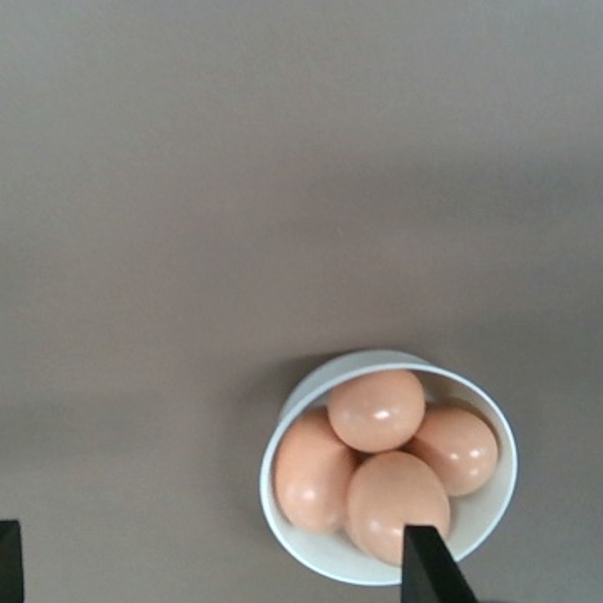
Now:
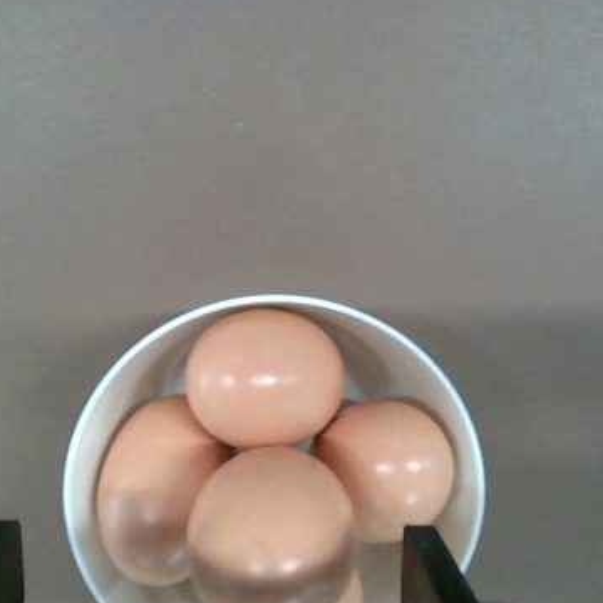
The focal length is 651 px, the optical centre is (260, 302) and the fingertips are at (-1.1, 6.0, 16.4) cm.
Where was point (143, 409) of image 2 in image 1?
[297, 427]
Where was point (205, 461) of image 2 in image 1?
[345, 460]
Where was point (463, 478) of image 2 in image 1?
[502, 454]
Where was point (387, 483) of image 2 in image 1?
[458, 464]
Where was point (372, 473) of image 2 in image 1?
[448, 459]
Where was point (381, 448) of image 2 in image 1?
[453, 444]
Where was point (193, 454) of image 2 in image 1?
[338, 457]
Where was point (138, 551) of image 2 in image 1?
[307, 514]
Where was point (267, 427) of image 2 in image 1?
[385, 442]
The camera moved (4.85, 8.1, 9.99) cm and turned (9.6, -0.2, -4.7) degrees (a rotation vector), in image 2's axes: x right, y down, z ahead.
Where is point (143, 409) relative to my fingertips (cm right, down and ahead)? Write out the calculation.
Match in image 1: (297, 427)
Lens distortion: small
Corrected for the turn = (297, 427) rotated by (-9.6, 0.2, 4.7) degrees = (286, 548)
Shift in x = 286 - 143 = 143 px
Pixels from centre = 286 - 260 = 26 px
Depth = (focal length * move right - pixels from centre * move ahead) / shift = (651 * 4.85 - 26 * 9.99) / 143 = (3157.35 - 259.74) / 143 = 2897.61 / 143 = 20.3 cm
Right of the camera = (x - centre x) * depth / focal length = (143 - 260) * 20.3 / 651 = -3.6 cm
Down from the camera = (y - centre y) * depth / focal length = (409 - 302) * 20.3 / 651 = 3.3 cm
From the fingertips = (right, down, depth) - fingertips = (-3.6, 3.3, 20.3) - (-1.1, 6.0, 16.4) = (-2.5, -2.7, 3.9) cm
Is that point where the fingertips would close? no
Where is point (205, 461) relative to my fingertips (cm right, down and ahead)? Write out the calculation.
Match in image 1: (345, 460)
Lens distortion: small
Corrected for the turn = (345, 460) rotated by (-9.6, 0.2, 4.7) degrees = (334, 589)
Shift in x = 334 - 205 = 129 px
Pixels from centre = 334 - 260 = 74 px
Depth = (focal length * move right - pixels from centre * move ahead) / shift = (651 * 4.85 - 74 * 9.99) / 129 = (3157.35 - 739.26) / 129 = 2418.09 / 129 = 18.7 cm
Right of the camera = (x - centre x) * depth / focal length = (205 - 260) * 18.7 / 651 = -1.6 cm
Down from the camera = (y - centre y) * depth / focal length = (461 - 302) * 18.7 / 651 = 4.6 cm
From the fingertips = (right, down, depth) - fingertips = (-1.6, 4.6, 18.7) - (-1.1, 6.0, 16.4) = (-0.5, -1.4, 2.3) cm
Is that point where the fingertips would close? no
